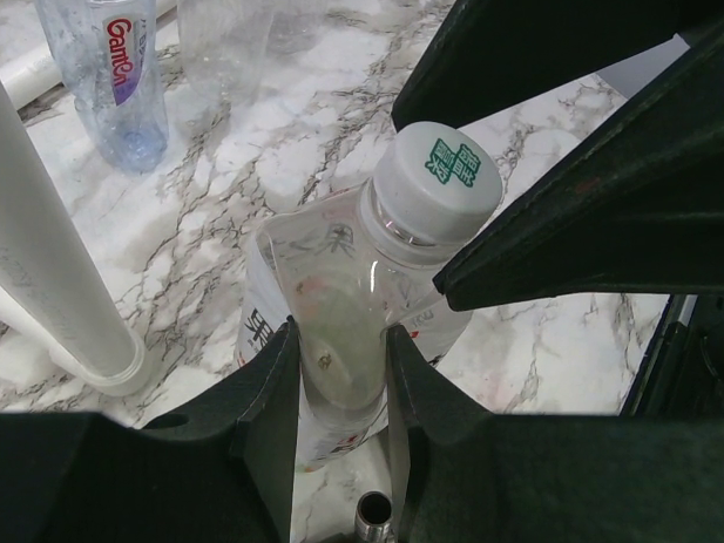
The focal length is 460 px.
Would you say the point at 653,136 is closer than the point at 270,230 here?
Yes

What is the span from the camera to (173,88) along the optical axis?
1.232 ft

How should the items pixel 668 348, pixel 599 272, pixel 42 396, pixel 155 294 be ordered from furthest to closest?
pixel 668 348 → pixel 155 294 → pixel 42 396 → pixel 599 272

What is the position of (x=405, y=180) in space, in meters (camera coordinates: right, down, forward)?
(0.010, -0.020, 0.102)

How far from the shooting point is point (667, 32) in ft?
0.396

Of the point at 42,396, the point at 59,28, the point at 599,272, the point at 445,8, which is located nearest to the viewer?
the point at 599,272

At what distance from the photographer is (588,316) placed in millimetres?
398

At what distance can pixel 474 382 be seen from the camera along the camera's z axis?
342 millimetres

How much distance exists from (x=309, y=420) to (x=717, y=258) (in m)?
0.113

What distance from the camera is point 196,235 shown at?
33.0 cm

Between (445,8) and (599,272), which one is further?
(445,8)

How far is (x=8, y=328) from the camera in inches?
10.75

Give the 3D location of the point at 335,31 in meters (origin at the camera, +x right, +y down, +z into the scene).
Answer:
(-0.027, -0.238, 0.455)

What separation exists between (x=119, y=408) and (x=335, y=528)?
0.149 metres

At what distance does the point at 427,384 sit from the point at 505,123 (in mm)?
435

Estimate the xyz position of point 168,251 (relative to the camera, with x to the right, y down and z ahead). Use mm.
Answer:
(-134, -14, 319)

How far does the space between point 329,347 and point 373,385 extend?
0.017m

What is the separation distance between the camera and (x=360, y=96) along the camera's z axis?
428mm

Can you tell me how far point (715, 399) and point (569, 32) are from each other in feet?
1.355

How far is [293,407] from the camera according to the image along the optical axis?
0.110 metres

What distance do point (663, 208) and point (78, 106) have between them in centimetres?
29.3

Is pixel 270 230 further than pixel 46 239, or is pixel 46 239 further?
pixel 270 230

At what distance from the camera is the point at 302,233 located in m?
0.147
